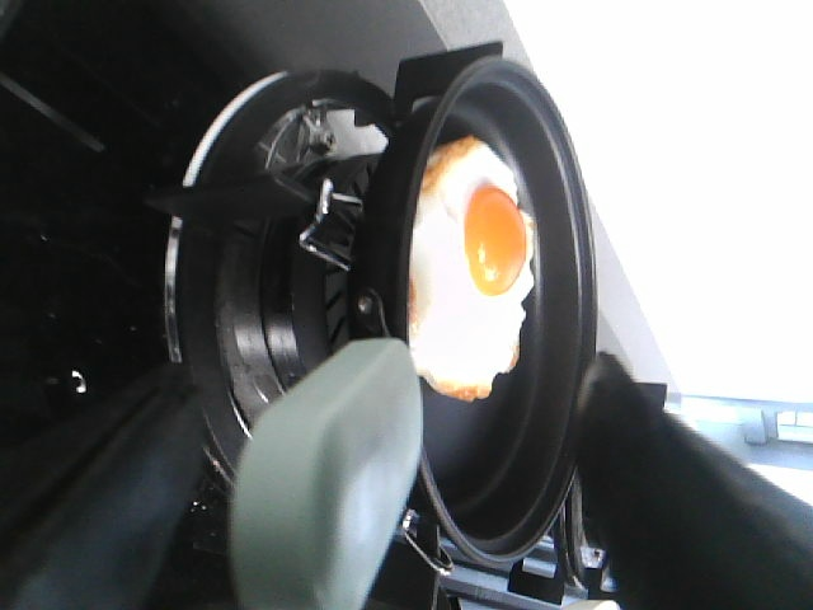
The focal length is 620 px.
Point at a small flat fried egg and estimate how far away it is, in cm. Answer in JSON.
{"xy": [473, 266], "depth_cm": 22.2}
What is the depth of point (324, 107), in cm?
24.6
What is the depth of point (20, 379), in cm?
15.8
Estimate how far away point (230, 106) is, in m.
0.210
